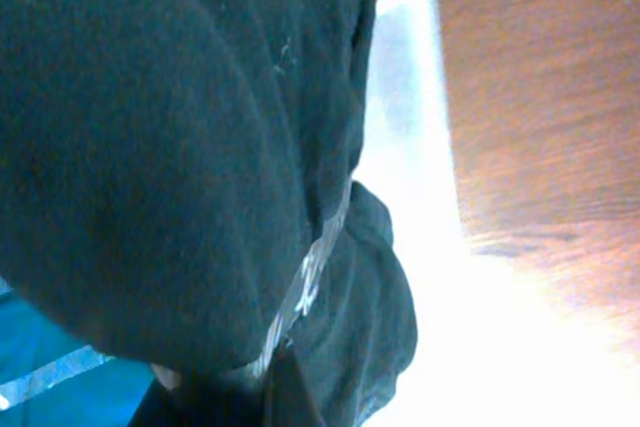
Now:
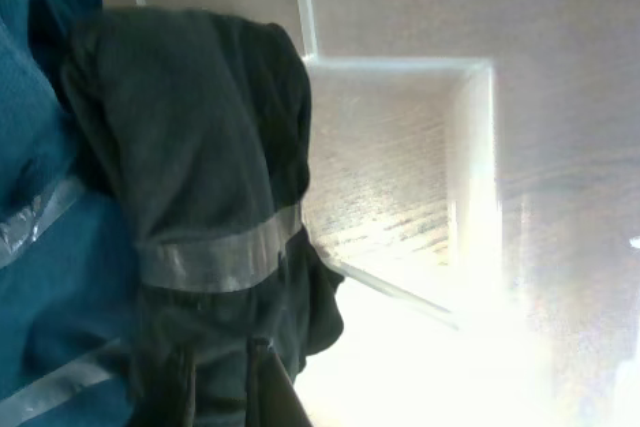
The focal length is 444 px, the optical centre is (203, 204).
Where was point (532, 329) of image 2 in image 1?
[487, 375]
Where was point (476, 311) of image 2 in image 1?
[432, 354]
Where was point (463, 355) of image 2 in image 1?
[423, 392]
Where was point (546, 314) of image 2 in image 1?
[498, 363]
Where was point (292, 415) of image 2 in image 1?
on the gripper
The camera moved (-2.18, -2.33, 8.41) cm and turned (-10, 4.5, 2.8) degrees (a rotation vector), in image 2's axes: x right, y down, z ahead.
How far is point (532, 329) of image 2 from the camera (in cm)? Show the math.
Same point in image 1: (487, 375)
Lens distortion: small
Without the rotation = (487, 375) rotated by (10, -4.5, -2.8) degrees = (434, 274)
Shift in x = 434 − 532 = -98 px
Pixels from centre = 434 − 203 = 231 px
Depth = (focal length × move right − pixels from centre × move ahead) ÷ shift = (444 × (-2.18) − 231 × 8.41) ÷ (-98) = (-967.92 − 1942.71) ÷ (-98) = -2910.63 ÷ (-98) = 29.7 cm
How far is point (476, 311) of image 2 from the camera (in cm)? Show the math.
Same point in image 1: (432, 354)
Lens distortion: small
Without the rotation = (432, 354) rotated by (10, -4.5, -2.8) degrees = (386, 258)
Shift in x = 386 − 476 = -90 px
Pixels from centre = 386 − 203 = 183 px
Depth = (focal length × move right − pixels from centre × move ahead) ÷ shift = (444 × (-2.18) − 183 × 8.41) ÷ (-90) = (-967.92 − 1539.03) ÷ (-90) = -2506.95 ÷ (-90) = 27.9 cm
